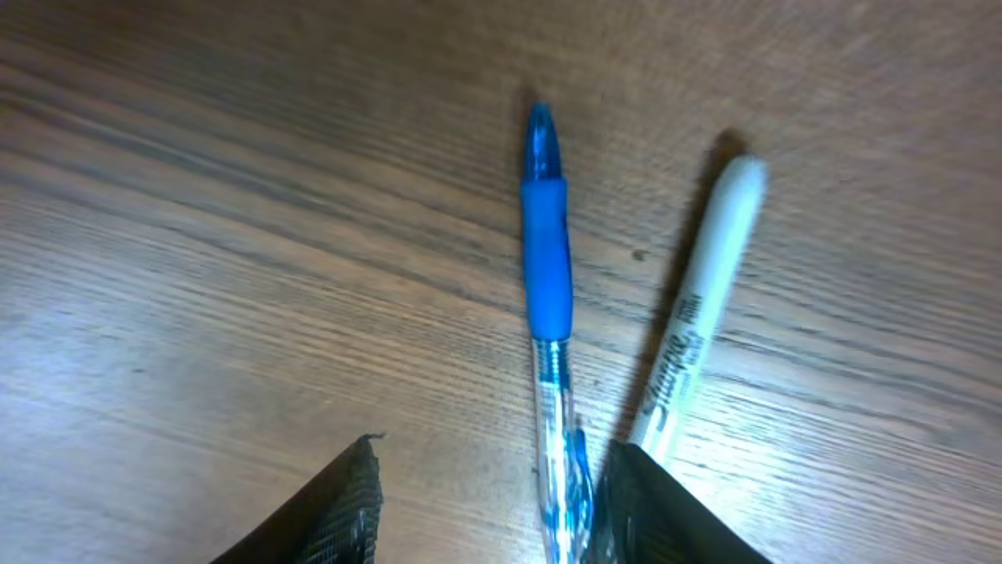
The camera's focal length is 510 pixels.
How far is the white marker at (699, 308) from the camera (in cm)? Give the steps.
Actual span ≈ 1.1 cm
Edge pixels: (677, 301), (721, 316)
Span in the image = √((721 - 677)² + (316 - 301)²) = 46 px
Distance from the camera = focal length × actual span / span in the image = 510 × 1.1 / 46 = 12.2 cm
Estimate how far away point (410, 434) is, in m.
0.16
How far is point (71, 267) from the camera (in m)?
0.14
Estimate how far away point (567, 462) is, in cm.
15.0
